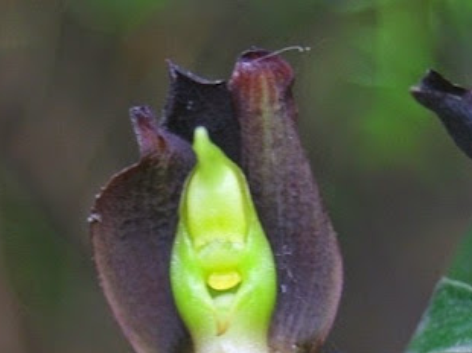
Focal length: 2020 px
How long do you think the dark maroon petal at [287, 206] is? Tell me briefly.

Around 1.0in long.

Guess how far the dark maroon petal at [287, 206] is from the lens. Tell me briefly.

Estimated at 6.8in.

